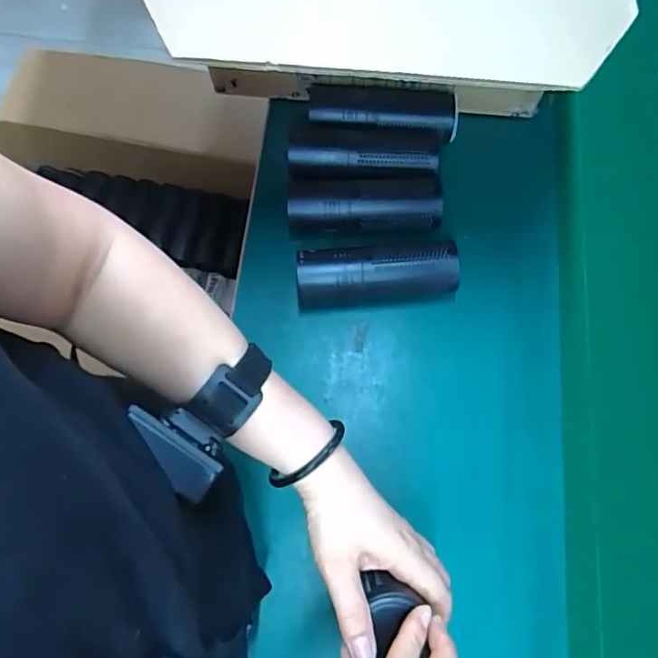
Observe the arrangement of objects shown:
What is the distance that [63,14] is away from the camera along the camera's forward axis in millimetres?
1576

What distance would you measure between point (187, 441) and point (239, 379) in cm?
5.2

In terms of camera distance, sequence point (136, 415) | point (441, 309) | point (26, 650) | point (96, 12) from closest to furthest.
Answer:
point (26, 650), point (136, 415), point (441, 309), point (96, 12)

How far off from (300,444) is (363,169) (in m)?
0.330

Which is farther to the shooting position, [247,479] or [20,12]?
[20,12]

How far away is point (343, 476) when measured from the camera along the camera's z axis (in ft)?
1.176

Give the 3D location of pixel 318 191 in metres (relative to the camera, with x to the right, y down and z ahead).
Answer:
(-0.010, -0.146, 0.561)

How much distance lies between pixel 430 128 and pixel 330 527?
439 mm

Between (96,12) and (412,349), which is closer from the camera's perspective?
(412,349)

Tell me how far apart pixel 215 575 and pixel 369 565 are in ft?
0.327

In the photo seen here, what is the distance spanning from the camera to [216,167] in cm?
103.3

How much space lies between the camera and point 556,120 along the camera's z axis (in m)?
0.630

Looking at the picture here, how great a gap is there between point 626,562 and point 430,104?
2.478 feet

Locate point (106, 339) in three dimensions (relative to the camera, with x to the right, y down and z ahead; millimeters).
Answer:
(-131, 6, 320)

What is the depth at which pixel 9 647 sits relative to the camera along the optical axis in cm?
15.5

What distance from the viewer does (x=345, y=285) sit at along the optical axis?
1.763ft

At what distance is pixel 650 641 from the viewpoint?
2.544 feet

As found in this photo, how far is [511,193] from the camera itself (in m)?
0.609

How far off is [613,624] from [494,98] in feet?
2.504

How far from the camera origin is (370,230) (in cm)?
56.9

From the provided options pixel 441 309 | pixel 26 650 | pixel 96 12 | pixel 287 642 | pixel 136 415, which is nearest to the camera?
pixel 26 650

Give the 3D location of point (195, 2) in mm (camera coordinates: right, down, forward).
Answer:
(-129, -315, 504)

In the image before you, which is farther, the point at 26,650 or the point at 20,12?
the point at 20,12
